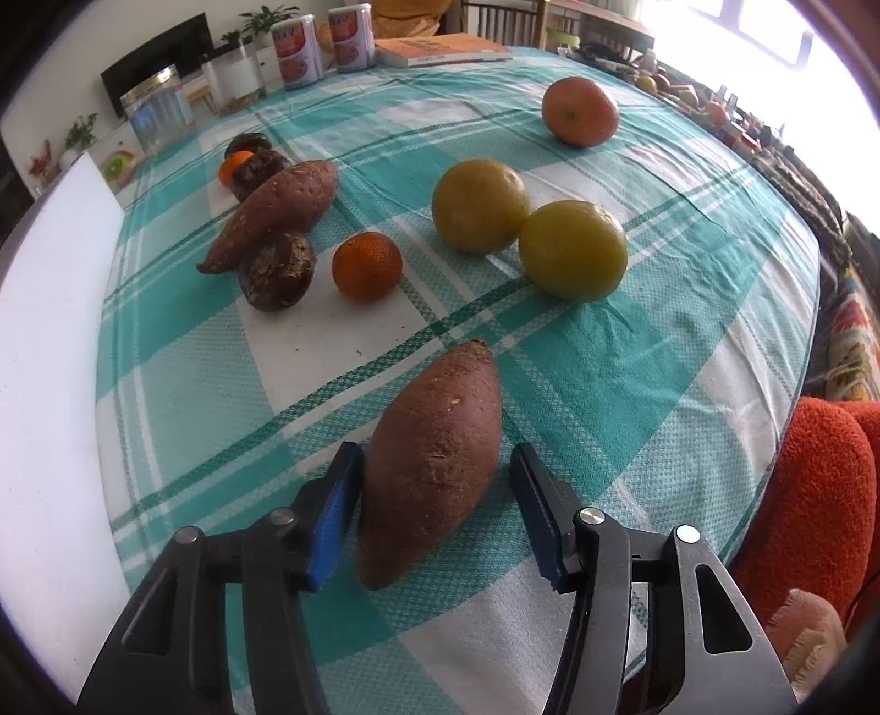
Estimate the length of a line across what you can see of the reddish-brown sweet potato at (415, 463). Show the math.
Actual span ≈ 3.8 cm
Edges: (367, 458), (494, 472)
Apparent span = √((494 - 367)² + (472 - 458)²) = 128 px
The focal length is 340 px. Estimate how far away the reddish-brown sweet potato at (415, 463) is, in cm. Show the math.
Distance = focal length × actual span / apparent span = 340 × 3.8 / 128 = 10.1 cm
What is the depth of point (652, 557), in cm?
6.0
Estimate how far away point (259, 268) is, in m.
0.142
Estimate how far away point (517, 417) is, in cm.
13.1
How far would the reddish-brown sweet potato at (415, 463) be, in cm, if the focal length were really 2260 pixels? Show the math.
Distance = focal length × actual span / apparent span = 2260 × 3.8 / 128 = 67.1 cm
